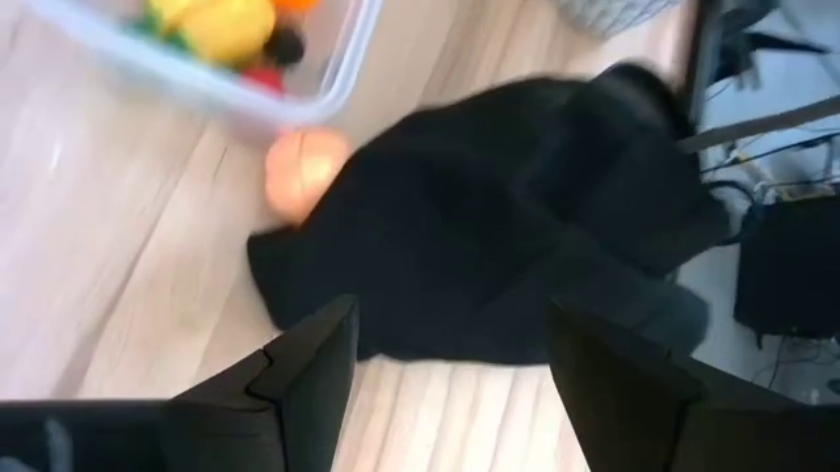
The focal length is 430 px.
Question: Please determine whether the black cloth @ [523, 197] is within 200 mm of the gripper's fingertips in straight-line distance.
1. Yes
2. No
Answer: 1

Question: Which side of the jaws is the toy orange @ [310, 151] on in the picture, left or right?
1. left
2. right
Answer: 1

